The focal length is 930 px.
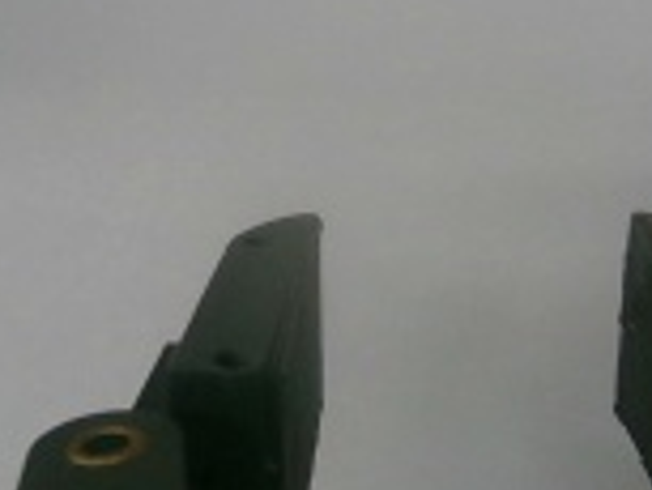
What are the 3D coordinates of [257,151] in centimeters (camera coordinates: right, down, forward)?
(-1.4, -2.0, 19.6)

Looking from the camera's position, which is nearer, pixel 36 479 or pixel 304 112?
pixel 36 479

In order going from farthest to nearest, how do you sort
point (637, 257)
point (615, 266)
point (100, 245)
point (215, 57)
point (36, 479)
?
point (215, 57) > point (100, 245) > point (615, 266) > point (637, 257) > point (36, 479)

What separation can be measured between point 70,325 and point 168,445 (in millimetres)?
120

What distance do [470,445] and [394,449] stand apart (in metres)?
0.012

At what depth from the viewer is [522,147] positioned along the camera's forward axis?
0.553 feet

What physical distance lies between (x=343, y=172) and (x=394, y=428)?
0.189ft

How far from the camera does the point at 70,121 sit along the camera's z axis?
229 millimetres

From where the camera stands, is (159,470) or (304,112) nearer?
(159,470)

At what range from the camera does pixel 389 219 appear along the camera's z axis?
0.171m

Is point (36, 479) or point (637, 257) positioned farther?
point (637, 257)

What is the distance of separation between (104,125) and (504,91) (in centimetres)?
9.7

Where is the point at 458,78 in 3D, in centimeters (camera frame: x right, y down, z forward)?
(2.7, -3.4, 18.6)

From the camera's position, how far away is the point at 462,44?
19.2 cm

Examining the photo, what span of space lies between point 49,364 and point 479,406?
0.283 feet

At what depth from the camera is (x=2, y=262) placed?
0.206 meters

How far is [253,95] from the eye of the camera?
208mm

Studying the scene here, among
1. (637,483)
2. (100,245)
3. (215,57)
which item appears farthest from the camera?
(215,57)

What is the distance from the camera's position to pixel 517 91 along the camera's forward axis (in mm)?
177

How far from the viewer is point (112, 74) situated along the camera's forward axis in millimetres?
234

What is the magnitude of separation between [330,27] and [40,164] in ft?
0.247

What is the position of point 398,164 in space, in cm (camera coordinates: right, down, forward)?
(1.4, -1.6, 17.8)

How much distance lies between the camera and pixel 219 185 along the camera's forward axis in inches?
7.63
